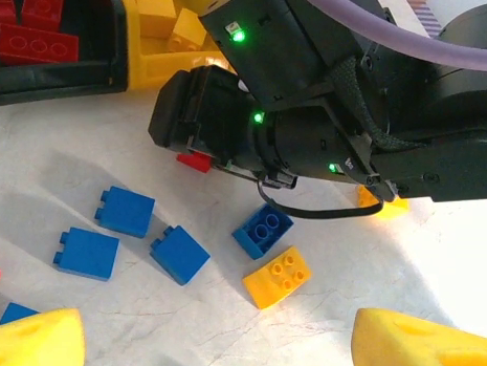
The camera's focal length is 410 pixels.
Considering only width, is the yellow lego @ (277, 276) narrow enough to pass between fingers opened to 6.6 cm? Return a boolean.
=> true
The yellow lego @ (277, 276) is fixed in place; which horizontal direction should the black bin @ (44, 88) be shifted to reach it?
=> right
Up or down in the image: which way must the yellow lego @ (277, 276) move to reach the black bin @ (44, 88)?
=> up
